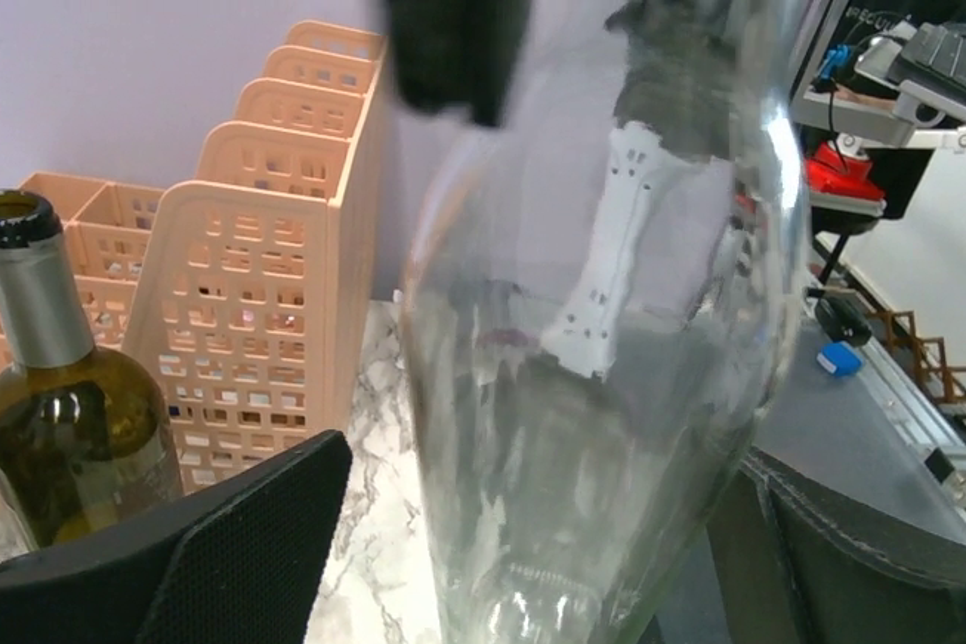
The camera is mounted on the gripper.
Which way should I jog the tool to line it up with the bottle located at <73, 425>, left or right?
Left.
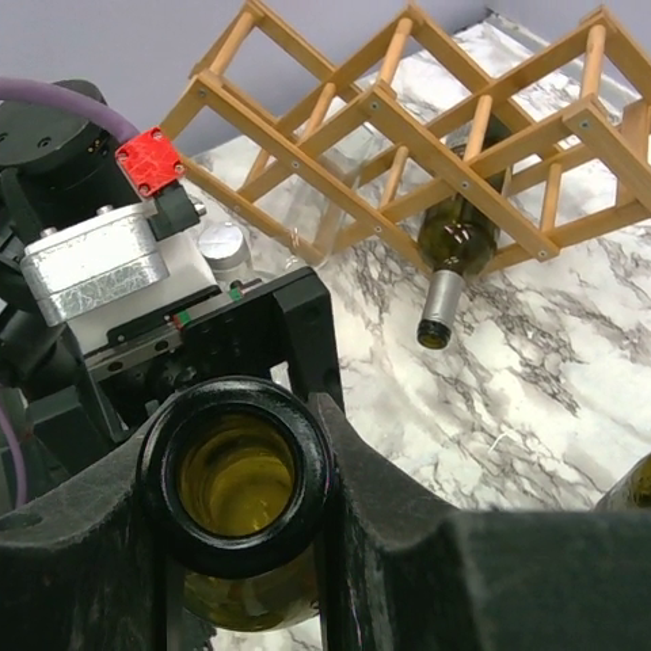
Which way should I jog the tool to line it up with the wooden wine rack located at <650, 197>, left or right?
Right.
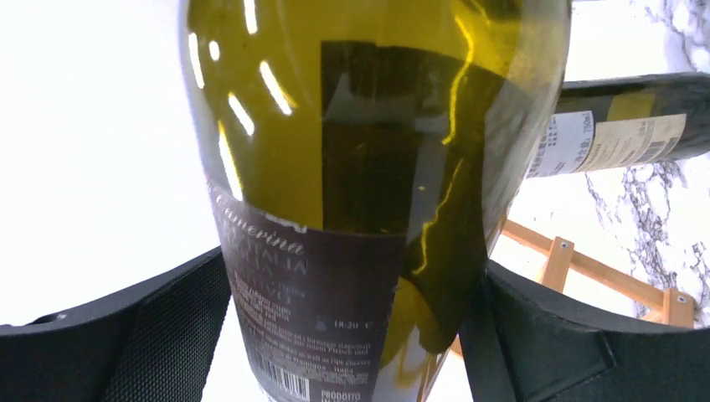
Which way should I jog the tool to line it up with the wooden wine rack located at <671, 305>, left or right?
Right.
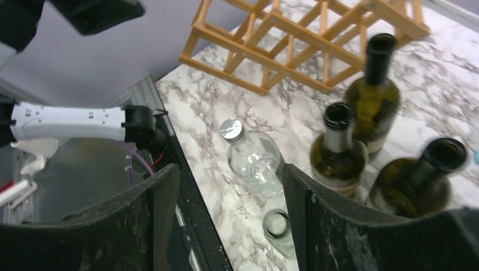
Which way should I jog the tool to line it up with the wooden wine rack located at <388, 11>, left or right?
Right.
